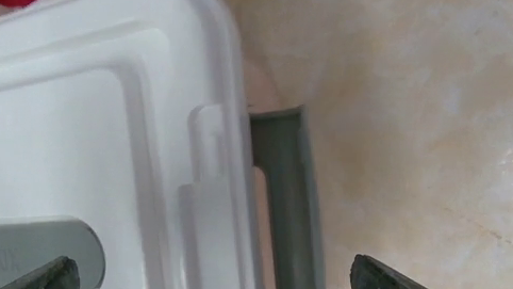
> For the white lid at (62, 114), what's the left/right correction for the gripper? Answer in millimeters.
Probably 63 mm left.
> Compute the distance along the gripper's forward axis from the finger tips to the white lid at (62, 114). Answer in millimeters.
67 mm in the pointing direction.
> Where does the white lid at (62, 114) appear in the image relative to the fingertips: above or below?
In the image, the white lid at (62, 114) is above the fingertips.
